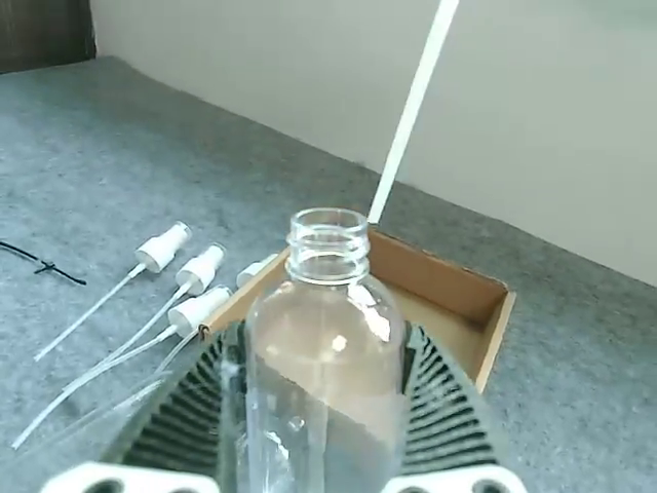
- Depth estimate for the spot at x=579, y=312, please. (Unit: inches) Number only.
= 15.1
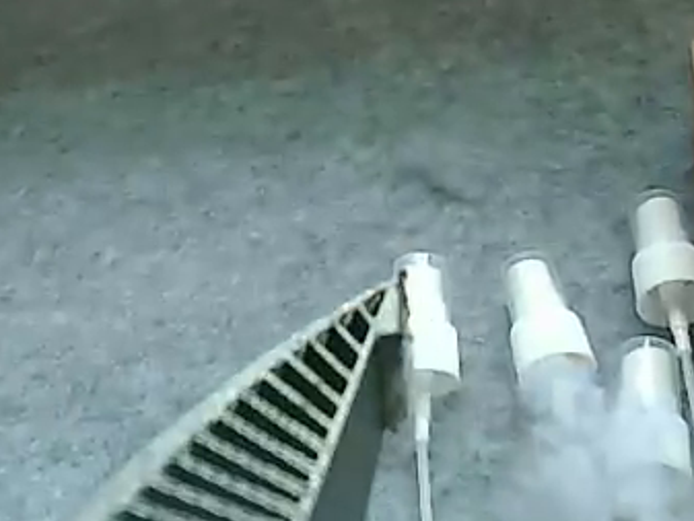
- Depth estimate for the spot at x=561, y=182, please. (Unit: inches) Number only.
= 12.8
